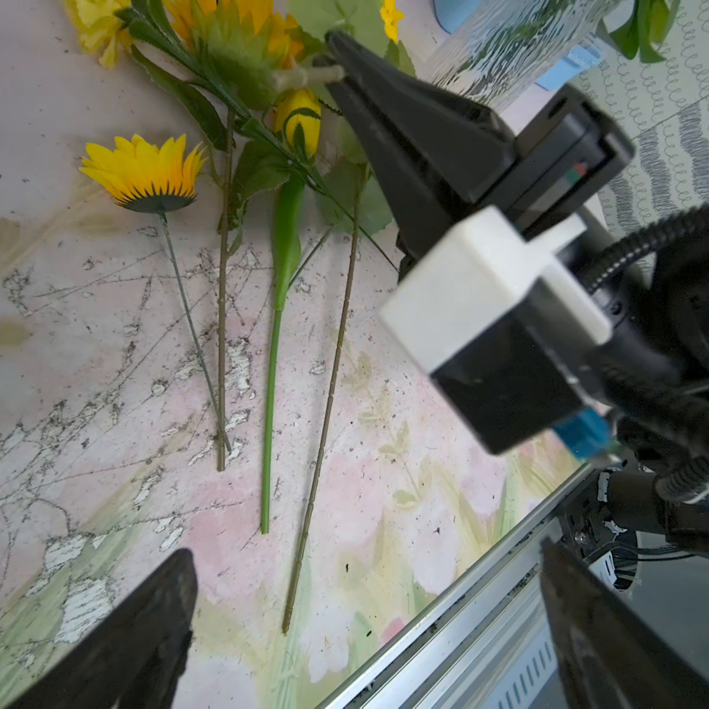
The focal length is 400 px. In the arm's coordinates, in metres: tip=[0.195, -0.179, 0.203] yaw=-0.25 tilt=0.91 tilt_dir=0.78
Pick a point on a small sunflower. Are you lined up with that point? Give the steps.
Small sunflower: pixel (147, 178)
Going straight down, the gripper lands at: (199, 505)
Gap right in the image ≈ -0.057 m
Gap up in the image ≈ 0.169 m
Image right, in the arm's axes = (cos(yaw), sin(yaw)) = (cos(-0.25), sin(-0.25)) = (0.969, -0.247)
Image up, in the arm's axes = (-sin(yaw), cos(yaw)) = (0.247, 0.969)
Move = gap right × image right + gap up × image up = -0.057 × (0.969, -0.247) + 0.169 × (0.247, 0.969) = (-0.013, 0.178) m
Goal = tip + move = (0.195, -0.179) + (-0.013, 0.178) = (0.182, -0.001) m
Length of the move = √((-0.013)² + 0.178²) = 0.178 m
Lined up (within 0.02 m)? 0.178 ≥ 0.02, so no
